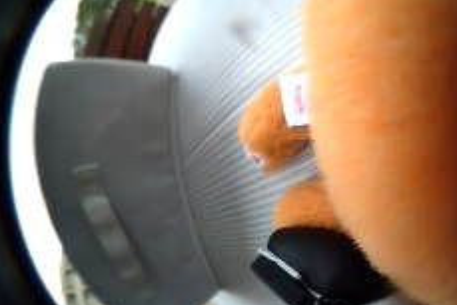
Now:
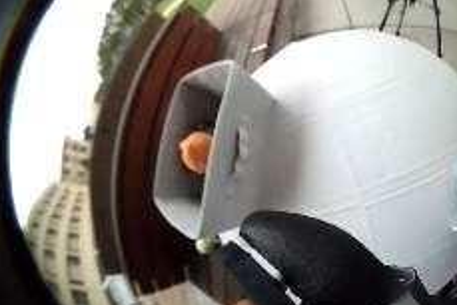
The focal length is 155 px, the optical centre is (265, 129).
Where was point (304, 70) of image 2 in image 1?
out of view
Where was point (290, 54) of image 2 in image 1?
out of view
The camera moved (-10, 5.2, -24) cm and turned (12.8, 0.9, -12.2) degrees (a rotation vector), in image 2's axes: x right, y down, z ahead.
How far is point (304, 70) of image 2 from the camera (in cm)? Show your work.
Same point in image 1: out of view, so can't triangulate
Estimated depth ≈ 38.3 cm
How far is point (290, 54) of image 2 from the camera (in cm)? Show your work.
Same point in image 1: out of view, so can't triangulate
Estimated depth ≈ 42.6 cm
